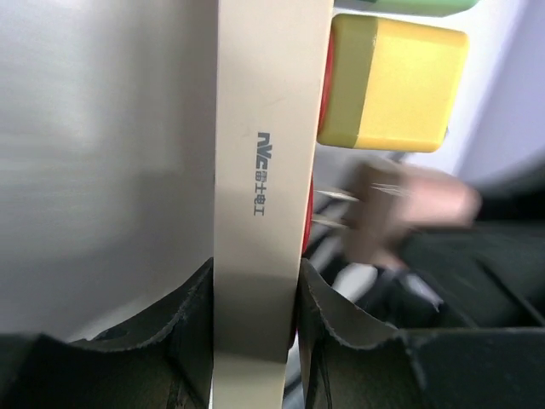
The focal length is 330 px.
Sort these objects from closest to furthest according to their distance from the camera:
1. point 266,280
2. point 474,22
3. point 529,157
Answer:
point 266,280 < point 474,22 < point 529,157

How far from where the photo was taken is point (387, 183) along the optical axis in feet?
0.42

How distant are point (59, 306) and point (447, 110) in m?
0.15

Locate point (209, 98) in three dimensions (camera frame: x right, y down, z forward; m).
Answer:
(-0.027, -0.043, 0.132)

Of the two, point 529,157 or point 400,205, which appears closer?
point 400,205

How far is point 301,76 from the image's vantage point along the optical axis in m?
0.09

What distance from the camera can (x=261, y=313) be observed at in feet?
0.37

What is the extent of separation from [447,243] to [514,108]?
2.111 feet

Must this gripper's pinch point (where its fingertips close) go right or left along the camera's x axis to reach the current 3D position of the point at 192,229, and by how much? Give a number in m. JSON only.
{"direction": "left", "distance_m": 0.031}

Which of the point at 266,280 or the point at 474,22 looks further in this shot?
the point at 474,22

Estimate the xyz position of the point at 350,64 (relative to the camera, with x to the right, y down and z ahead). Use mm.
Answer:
(22, -44, 102)

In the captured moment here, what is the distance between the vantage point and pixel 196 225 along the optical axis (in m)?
0.15

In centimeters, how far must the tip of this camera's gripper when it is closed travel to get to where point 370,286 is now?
33.6

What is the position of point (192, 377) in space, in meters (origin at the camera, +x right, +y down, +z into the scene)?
(-0.022, 0.044, 0.086)

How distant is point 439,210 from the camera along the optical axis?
130mm

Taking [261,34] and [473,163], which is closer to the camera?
[261,34]

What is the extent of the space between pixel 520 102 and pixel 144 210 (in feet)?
2.37

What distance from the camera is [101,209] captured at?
0.11 meters

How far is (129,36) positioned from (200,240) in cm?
8.9

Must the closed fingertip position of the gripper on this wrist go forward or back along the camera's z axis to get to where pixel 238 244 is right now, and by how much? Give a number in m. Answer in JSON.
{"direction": "back", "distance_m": 0.046}

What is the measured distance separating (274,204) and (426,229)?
0.07 m

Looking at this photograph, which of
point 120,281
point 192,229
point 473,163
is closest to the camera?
point 120,281

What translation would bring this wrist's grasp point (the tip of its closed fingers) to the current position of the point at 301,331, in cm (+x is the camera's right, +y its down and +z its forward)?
(1.7, 2.2, -2.3)

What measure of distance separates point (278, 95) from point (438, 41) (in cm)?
5.7

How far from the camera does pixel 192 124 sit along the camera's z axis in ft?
0.43

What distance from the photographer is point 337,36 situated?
99 millimetres

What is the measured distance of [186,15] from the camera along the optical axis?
112 millimetres
